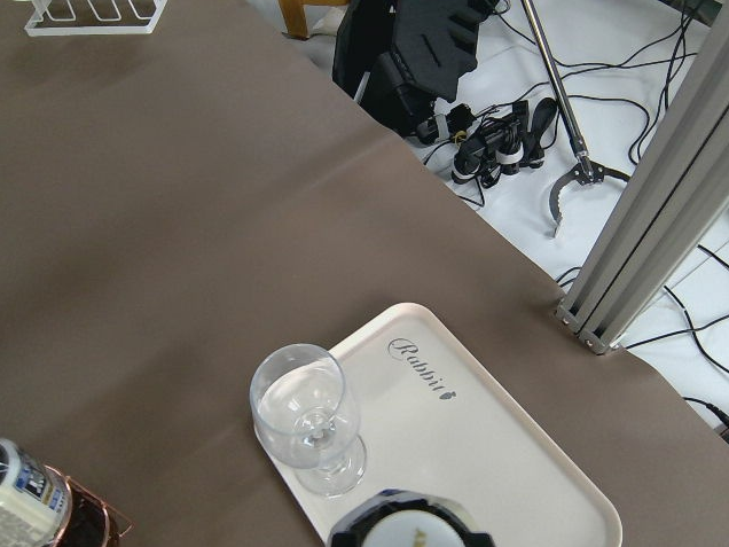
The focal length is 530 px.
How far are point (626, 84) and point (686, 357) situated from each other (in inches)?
20.12

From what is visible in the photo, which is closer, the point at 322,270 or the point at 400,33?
the point at 322,270

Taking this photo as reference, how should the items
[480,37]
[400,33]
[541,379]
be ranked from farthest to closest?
1. [480,37]
2. [400,33]
3. [541,379]

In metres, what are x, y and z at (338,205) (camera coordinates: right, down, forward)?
(-0.033, -0.087, 0.679)

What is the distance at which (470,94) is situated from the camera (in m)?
0.926

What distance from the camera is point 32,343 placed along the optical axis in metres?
0.600

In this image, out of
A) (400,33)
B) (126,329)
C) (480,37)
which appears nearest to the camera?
(126,329)

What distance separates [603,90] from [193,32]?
0.709 meters

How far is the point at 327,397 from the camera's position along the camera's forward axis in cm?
36.3

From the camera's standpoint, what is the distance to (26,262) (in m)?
0.661

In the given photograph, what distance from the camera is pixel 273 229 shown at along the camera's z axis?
66.6 cm

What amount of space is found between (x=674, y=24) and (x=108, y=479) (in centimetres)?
117.4

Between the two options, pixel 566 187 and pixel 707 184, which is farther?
pixel 566 187

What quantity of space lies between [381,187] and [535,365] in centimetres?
29.5

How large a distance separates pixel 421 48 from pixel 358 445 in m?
0.580

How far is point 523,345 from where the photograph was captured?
0.562 metres

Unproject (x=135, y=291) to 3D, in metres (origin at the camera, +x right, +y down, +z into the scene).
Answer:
(-0.271, 0.022, 0.629)

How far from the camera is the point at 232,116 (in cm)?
78.1

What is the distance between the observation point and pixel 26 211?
0.706 meters

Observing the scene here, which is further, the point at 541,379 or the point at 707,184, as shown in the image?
the point at 541,379

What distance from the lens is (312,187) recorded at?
69.8 cm

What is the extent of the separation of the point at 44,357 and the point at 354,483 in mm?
374

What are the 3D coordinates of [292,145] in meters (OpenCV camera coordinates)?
(-0.100, -0.180, 0.741)
